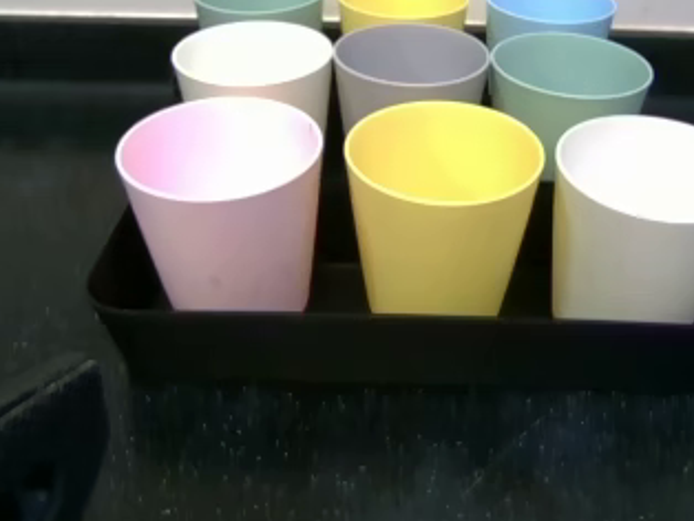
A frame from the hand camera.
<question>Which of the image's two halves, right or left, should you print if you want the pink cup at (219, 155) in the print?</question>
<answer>Left.</answer>
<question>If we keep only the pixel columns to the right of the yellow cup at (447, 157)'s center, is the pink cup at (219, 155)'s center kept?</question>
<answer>No.</answer>
